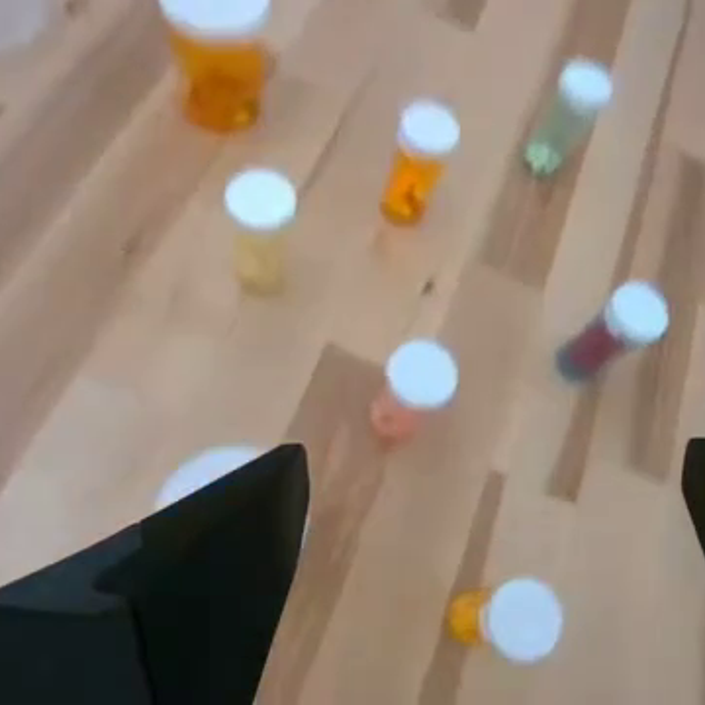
[INFO] the orange bottle @ column 510, row 617 L/R of the gripper: right
[INFO] the orange bottle @ column 510, row 617 vertical offset from gripper line, end-effector frame: 9.6 cm down
[INFO] TCP to the orange bottle @ column 510, row 617 along tool axis: 7.1 cm
